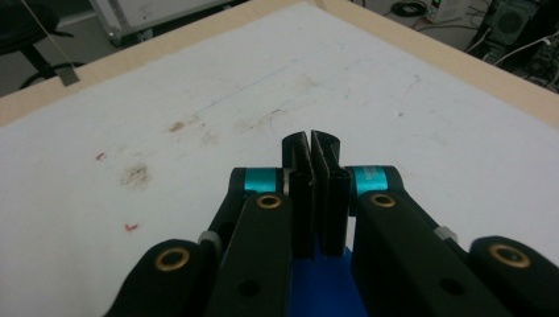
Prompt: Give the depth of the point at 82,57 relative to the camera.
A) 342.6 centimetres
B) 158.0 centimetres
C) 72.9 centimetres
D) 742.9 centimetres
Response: B

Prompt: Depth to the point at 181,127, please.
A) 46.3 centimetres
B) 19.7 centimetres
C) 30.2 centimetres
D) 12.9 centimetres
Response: C

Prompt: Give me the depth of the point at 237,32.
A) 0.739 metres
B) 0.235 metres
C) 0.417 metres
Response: C

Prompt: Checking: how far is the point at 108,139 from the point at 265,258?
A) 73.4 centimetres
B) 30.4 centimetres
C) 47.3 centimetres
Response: B

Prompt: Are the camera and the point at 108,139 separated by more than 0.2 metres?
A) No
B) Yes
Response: B

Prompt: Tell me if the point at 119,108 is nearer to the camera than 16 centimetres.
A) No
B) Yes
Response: A

